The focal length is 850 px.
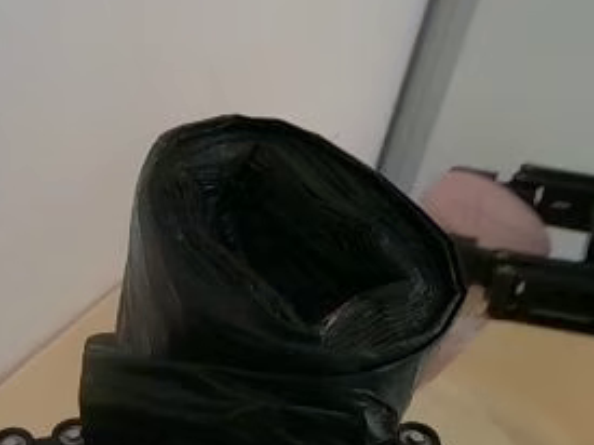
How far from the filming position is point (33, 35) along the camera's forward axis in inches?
10.77

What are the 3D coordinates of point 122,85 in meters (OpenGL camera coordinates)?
(-0.071, 0.055, -0.343)

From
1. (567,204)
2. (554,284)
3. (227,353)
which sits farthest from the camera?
(567,204)

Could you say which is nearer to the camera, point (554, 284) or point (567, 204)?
point (554, 284)

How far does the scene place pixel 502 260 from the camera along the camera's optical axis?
0.270 meters

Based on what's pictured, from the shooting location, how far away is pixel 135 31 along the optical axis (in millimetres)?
337

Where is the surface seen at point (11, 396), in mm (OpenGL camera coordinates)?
(-112, -68, -319)

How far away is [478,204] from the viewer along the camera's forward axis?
0.984ft

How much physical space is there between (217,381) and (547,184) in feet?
0.757

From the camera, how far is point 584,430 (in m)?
0.469

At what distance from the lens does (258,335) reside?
4.65 inches

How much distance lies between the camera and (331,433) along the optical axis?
0.384ft

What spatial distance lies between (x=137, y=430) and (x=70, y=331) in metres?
0.260

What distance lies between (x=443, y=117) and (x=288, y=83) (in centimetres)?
34.1

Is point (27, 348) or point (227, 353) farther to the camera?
point (27, 348)

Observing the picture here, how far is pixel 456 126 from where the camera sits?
2.762 feet

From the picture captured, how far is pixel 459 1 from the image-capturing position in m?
0.800

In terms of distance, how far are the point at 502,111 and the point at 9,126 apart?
61.5 cm

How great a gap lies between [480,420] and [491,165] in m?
0.405

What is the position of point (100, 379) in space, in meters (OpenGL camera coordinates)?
(-0.029, -0.023, -0.123)

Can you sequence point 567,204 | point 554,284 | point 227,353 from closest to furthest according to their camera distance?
1. point 227,353
2. point 554,284
3. point 567,204

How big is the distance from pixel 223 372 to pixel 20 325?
24.1 cm
